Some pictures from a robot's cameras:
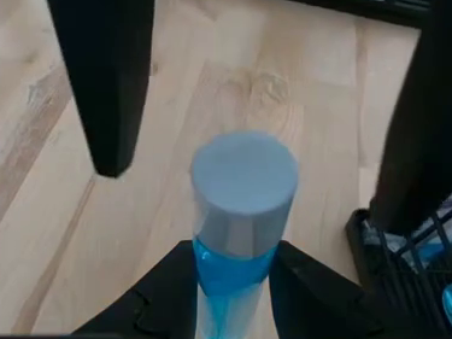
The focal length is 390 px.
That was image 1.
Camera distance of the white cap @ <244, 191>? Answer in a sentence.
The distance from the camera to the white cap @ <244, 191> is 0.075 metres.
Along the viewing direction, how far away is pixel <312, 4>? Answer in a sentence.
Relative to the camera, pixel <312, 4> sits at a depth of 0.434 metres.
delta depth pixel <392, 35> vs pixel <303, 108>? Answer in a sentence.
The range offset of pixel <392, 35> beyond pixel <303, 108> is 0.085 metres.
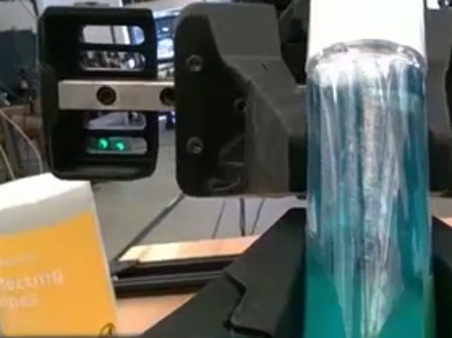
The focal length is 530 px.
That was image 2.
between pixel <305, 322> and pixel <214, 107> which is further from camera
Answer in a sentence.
Of pixel <305, 322> and pixel <214, 107>, the camera is farther from pixel <214, 107>.
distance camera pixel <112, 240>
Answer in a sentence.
Pixel <112, 240> has a depth from the camera of 3.418 metres.
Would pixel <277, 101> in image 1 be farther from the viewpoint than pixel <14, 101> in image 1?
Yes
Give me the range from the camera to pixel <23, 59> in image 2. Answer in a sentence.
The camera sees pixel <23, 59> in image 2 at a depth of 4.926 metres.
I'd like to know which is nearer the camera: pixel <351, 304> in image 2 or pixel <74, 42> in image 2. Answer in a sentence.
Looking at pixel <351, 304> in image 2 and pixel <74, 42> in image 2, the camera sits closer to pixel <351, 304> in image 2.
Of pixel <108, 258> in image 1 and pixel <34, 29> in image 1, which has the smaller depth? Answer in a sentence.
Pixel <108, 258> in image 1 and pixel <34, 29> in image 1 differ in depth, and the closer of them is pixel <108, 258> in image 1.
